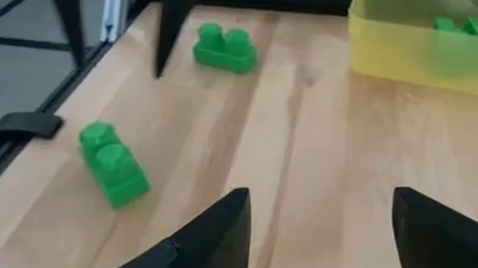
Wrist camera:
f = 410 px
**Question:** Where's the green block near column 222, row 50 relative to the claw, left or right?
**Answer:** left

**Question:** How far forward until the jaws are level with the green block near column 222, row 50?
**Answer:** 33.8 cm

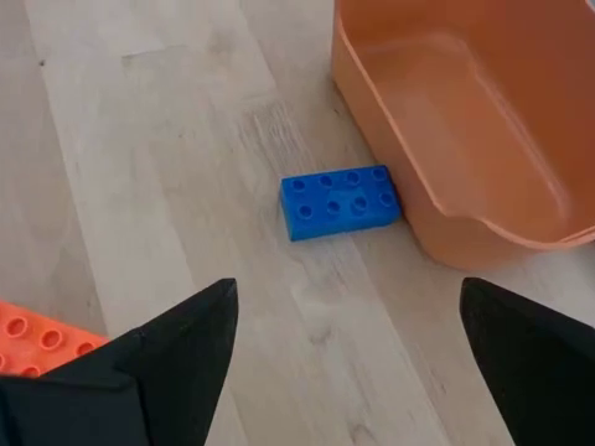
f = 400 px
**Question:** Where's the orange block near column 8, row 341 relative to the claw, left or right?
**Answer:** left

**Question:** How far forward until the jaws are level with the blue block near column 336, row 202?
**Answer:** 11.5 cm

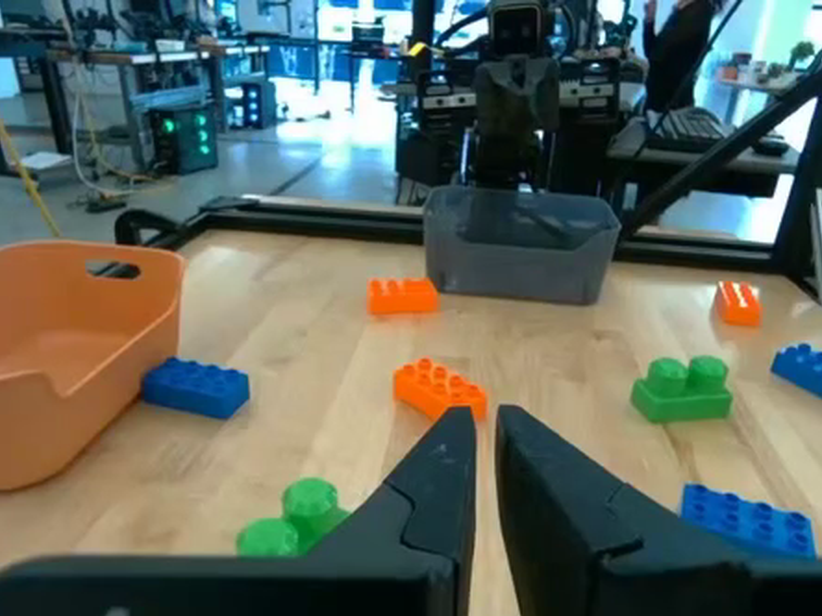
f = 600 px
**Question:** Where's the green block near column 678, row 394 relative to the claw, left or right?
**Answer:** right

**Question:** How far forward until the jaws are level with the green block near column 678, row 394?
**Answer:** 28.7 cm

